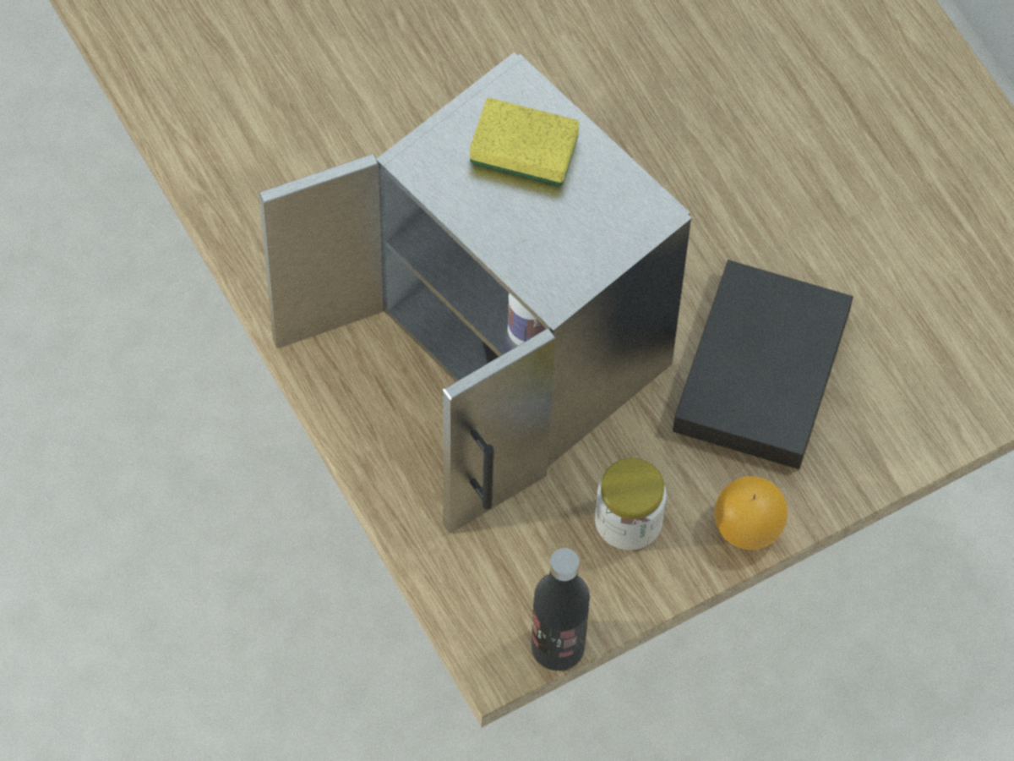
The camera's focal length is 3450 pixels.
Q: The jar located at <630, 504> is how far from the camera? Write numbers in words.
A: Three hundred seventy-eight centimetres
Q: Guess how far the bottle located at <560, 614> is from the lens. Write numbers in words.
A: Three hundred sixty-six centimetres
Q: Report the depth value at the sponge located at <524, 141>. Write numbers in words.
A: Three hundred sixty-six centimetres
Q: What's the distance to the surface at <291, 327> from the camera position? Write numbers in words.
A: Three hundred ninety-three centimetres
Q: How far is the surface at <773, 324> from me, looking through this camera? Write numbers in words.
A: Three hundred ninety-five centimetres
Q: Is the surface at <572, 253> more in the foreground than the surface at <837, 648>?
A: Yep
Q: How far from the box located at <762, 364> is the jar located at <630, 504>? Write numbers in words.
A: Twenty-six centimetres
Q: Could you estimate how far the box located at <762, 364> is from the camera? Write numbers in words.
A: Three hundred ninety-two centimetres
